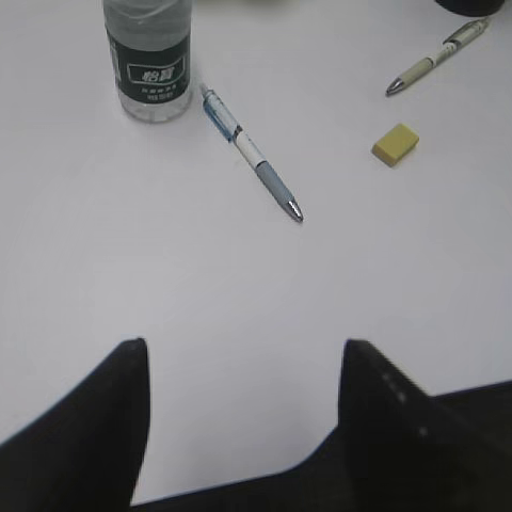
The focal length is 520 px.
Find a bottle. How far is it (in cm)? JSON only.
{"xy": [149, 31], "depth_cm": 33.6}
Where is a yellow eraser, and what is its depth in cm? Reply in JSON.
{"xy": [400, 139], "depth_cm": 41.9}
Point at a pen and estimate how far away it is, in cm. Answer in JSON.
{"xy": [216, 109], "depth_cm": 42.5}
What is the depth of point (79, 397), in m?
0.091
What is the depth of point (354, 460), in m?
0.107
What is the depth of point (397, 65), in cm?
47.2
